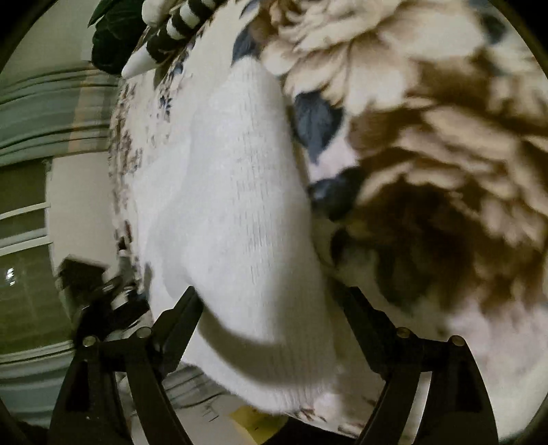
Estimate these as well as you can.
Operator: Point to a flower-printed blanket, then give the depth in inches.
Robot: [427, 154], 2.8 inches
